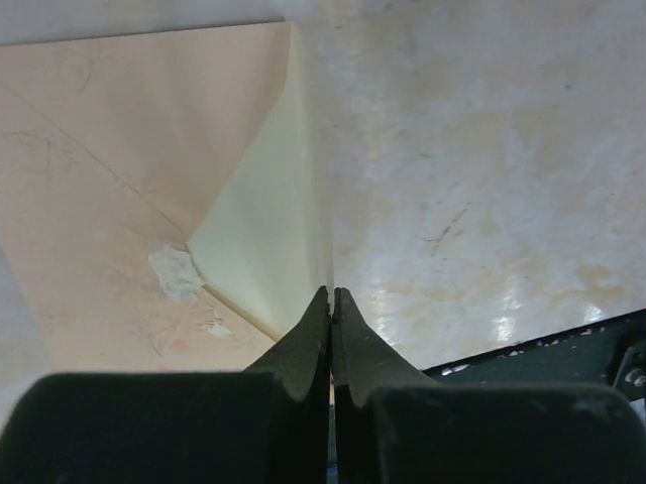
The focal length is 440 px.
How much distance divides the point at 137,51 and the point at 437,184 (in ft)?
0.418

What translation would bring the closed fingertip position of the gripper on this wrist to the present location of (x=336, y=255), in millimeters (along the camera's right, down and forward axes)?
(3, -13, 52)

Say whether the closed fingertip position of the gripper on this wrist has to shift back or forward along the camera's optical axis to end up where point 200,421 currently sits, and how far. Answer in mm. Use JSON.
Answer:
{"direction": "back", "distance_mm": 117}

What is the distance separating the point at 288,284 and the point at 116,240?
0.245ft

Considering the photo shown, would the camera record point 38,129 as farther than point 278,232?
No

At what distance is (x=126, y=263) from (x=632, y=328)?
12.31 inches

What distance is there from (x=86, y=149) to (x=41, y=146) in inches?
0.54

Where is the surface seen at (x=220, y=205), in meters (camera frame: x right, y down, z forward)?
(-0.041, -0.015, 0.175)

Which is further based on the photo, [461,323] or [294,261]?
[461,323]

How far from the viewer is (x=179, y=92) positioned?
15.0 centimetres

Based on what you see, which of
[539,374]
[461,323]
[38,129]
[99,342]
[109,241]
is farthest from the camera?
[539,374]

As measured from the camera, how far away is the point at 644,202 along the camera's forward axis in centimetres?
23.2

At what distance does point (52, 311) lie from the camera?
0.182 m

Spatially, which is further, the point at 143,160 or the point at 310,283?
the point at 310,283

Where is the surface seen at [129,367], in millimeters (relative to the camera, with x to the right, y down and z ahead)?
(-91, 59, 207)

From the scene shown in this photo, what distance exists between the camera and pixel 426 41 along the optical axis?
0.160 metres

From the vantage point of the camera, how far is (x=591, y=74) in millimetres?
184

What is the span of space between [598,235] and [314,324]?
20.1 centimetres

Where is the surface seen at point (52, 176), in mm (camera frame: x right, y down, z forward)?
(-95, -23, 155)

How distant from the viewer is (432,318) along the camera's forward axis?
239 millimetres

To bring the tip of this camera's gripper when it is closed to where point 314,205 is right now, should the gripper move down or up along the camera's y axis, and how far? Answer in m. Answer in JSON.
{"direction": "up", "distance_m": 0.035}

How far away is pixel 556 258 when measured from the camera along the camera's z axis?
0.782 ft

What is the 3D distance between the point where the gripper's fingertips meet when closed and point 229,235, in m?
0.058

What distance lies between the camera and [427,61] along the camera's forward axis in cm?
16.4

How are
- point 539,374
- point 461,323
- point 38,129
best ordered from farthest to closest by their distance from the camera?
point 539,374, point 461,323, point 38,129

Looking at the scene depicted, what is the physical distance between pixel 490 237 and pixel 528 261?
0.034m

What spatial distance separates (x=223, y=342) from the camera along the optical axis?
0.212m
